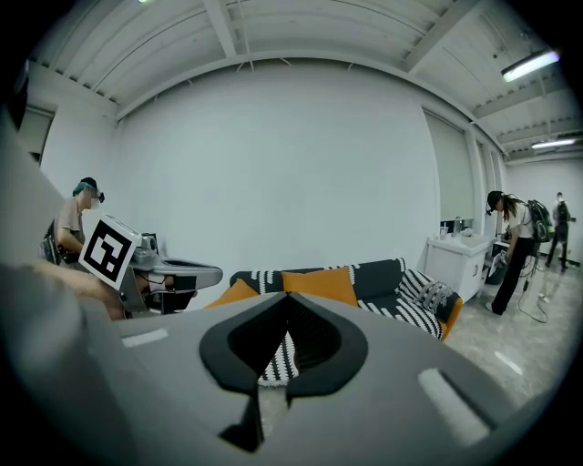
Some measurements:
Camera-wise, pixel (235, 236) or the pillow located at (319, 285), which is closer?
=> pillow located at (319, 285)
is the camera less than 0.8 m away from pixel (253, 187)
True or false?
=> False.
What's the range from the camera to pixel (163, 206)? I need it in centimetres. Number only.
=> 106.0
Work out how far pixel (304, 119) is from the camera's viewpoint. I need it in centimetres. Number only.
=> 99.3
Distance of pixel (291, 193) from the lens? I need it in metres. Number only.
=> 1.064
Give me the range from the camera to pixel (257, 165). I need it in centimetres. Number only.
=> 103.7
